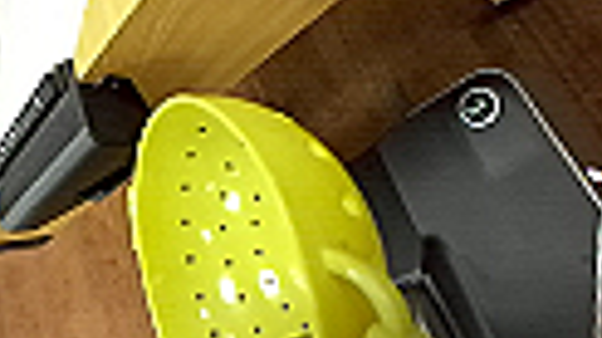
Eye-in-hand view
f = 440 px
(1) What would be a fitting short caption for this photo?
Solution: Bright colander on a brown wooden surface
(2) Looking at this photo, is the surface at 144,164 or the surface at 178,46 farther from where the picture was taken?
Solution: The surface at 178,46.
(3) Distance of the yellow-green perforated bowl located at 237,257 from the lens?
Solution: 21cm.
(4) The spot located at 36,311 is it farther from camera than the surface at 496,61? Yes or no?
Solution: Yes.
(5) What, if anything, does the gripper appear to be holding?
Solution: Nothing that can be clearly seen
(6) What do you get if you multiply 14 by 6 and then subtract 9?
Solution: You get 75, because 14 times 6 is 84 and 84 minus 9 is 75.
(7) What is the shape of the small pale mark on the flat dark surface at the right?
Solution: A circle
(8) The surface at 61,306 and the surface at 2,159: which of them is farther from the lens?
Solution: The surface at 61,306.
